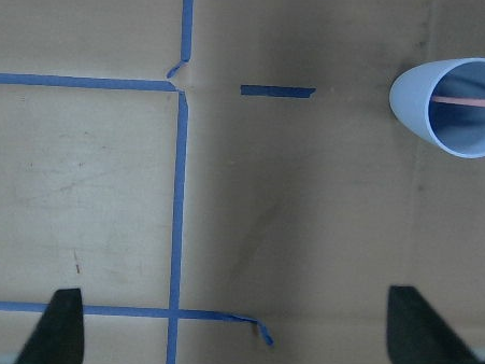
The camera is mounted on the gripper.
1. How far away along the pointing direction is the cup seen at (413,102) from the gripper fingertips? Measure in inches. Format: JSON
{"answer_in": 10.6}
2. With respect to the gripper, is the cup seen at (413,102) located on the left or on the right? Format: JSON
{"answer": "right"}
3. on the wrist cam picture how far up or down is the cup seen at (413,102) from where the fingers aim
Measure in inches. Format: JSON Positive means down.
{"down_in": -1.5}
